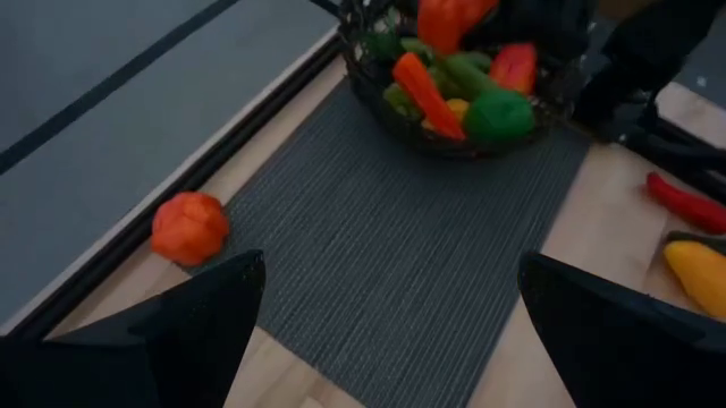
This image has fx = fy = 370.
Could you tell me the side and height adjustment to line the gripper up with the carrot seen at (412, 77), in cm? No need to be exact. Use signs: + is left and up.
(-4, +5)
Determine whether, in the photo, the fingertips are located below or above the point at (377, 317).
above
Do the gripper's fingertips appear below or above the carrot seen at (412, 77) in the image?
below
